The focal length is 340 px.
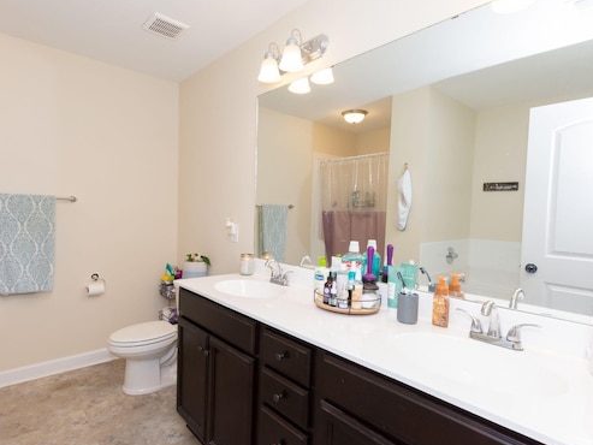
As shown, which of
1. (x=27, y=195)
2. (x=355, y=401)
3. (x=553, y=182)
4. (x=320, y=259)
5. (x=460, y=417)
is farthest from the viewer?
(x=27, y=195)

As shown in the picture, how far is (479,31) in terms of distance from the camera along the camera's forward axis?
1.33m

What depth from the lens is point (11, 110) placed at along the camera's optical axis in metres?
2.20

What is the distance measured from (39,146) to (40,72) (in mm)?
527

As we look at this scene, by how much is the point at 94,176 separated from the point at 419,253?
2.46m

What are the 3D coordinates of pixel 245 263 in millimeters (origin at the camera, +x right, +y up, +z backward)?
(-338, -272, -2167)

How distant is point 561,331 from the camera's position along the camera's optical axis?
1.12m

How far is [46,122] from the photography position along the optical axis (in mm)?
2338

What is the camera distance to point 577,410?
78 centimetres

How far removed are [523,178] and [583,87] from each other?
1.02ft

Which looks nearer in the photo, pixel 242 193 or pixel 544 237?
pixel 544 237

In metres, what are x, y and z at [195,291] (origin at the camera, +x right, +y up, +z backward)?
(-0.53, -0.36, -1.71)

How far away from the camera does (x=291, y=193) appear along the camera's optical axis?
2079 millimetres

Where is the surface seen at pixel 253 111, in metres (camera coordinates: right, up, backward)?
(-0.30, 0.74, -2.25)

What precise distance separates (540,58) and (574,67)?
0.10 metres

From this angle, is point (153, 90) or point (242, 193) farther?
point (153, 90)

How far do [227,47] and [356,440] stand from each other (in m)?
2.43

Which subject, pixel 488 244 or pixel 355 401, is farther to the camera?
pixel 488 244

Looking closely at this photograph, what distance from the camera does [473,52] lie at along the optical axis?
136 cm

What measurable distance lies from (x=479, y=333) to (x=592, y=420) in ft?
1.44

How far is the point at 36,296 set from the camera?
2.34m

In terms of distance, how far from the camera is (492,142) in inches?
51.7

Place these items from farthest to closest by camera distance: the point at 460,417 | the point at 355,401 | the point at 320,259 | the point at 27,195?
the point at 27,195 > the point at 320,259 > the point at 355,401 > the point at 460,417
